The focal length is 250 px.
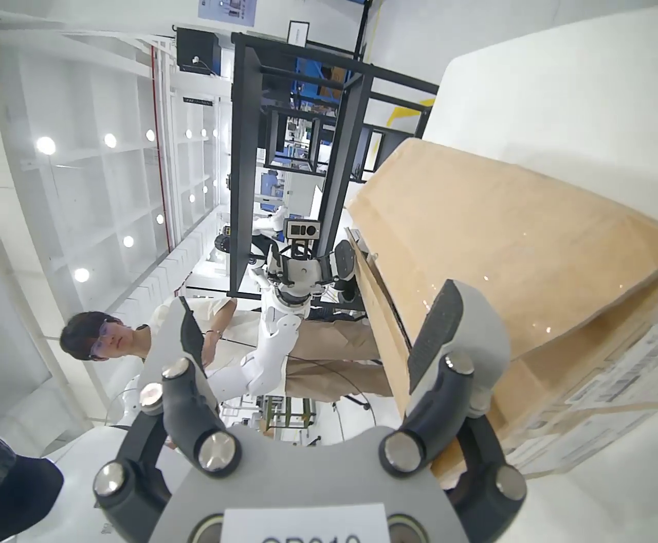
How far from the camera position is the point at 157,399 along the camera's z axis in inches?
2.90

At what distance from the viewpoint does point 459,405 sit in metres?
0.06

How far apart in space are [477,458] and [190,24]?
13.051 ft

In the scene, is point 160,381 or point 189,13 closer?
point 160,381

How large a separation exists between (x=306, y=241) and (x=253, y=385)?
1.395 feet

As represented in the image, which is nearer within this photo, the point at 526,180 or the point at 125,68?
the point at 526,180

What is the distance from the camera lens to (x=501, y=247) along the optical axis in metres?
0.15

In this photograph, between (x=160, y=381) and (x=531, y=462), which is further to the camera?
(x=531, y=462)

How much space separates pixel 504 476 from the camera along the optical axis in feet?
0.20

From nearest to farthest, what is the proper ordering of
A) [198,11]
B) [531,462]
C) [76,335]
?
1. [531,462]
2. [76,335]
3. [198,11]

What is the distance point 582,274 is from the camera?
0.352 ft

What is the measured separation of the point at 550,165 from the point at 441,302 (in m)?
0.33

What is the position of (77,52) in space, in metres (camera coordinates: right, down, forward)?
(-2.921, -2.711, 2.592)

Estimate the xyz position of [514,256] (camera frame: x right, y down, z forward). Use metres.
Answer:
(0.114, -0.010, 0.139)

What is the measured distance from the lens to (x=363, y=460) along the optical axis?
5.7cm

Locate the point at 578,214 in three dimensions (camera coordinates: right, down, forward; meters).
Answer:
(0.132, -0.031, 0.116)

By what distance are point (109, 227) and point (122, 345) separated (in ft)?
12.58

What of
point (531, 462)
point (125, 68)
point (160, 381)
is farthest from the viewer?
point (125, 68)

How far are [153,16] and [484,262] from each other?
4.09 meters

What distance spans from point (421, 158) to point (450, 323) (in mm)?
244

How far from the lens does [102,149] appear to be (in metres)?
3.30

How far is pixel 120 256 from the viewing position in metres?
3.93

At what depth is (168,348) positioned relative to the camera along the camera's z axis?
0.295 ft
